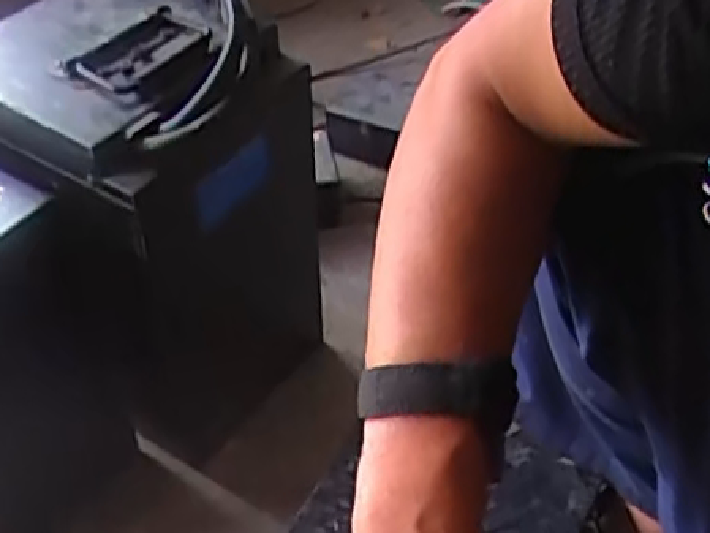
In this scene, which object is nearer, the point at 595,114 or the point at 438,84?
the point at 595,114

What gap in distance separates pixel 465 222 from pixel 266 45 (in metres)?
0.35

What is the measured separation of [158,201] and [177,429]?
255 millimetres

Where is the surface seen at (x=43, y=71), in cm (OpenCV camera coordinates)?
(-21.7, -13.5, 65.5)

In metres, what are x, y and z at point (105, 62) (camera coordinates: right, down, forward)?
(-0.177, -0.145, 0.667)

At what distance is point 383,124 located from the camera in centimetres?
109.9

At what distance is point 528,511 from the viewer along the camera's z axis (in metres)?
0.62

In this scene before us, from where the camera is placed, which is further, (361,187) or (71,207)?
(361,187)

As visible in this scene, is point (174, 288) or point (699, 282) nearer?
point (699, 282)

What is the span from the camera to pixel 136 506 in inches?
30.32

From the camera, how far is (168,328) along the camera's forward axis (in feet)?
2.45

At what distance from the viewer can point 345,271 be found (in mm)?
956

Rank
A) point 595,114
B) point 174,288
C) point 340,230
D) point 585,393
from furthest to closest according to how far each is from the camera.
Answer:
1. point 340,230
2. point 174,288
3. point 585,393
4. point 595,114

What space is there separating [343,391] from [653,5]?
0.61 m

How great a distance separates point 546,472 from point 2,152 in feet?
1.44

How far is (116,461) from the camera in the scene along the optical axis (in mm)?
765

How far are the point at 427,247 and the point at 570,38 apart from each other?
0.353 feet

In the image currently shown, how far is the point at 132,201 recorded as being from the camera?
61.0cm

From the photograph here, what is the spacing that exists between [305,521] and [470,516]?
0.24 meters

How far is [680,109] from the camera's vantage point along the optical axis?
35.6 centimetres

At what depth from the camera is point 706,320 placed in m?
0.45

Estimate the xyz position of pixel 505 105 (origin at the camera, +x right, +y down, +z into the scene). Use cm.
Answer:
(6.5, -6.9, 39.6)

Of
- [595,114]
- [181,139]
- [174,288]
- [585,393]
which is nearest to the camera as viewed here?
[595,114]
